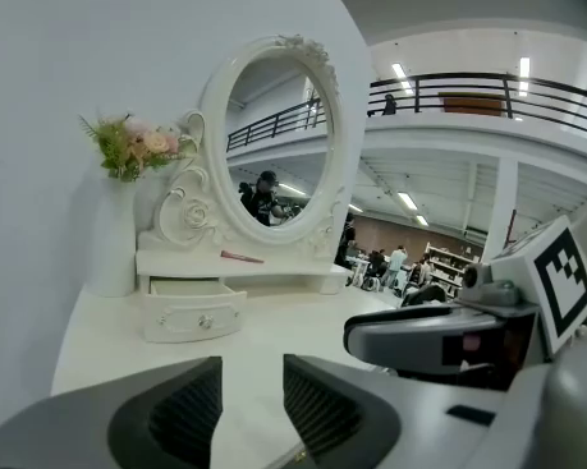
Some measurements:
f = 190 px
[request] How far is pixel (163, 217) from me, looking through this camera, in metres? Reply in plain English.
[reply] Along the camera's viewing axis, pixel (163, 217) is 0.361 metres out.
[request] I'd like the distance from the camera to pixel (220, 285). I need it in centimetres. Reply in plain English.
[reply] The camera sees pixel (220, 285) at a depth of 36.3 centimetres.
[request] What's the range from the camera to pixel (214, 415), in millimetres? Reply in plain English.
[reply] In camera coordinates, pixel (214, 415) has a depth of 77 millimetres.
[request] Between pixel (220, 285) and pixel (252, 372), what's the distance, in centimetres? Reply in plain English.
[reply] The distance from pixel (220, 285) to pixel (252, 372) is 19.0 centimetres.
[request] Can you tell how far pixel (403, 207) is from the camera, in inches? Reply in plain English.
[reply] The z-distance from the camera to pixel (403, 207) is 193.7 inches.
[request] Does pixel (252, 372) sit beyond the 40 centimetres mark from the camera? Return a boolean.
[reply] false
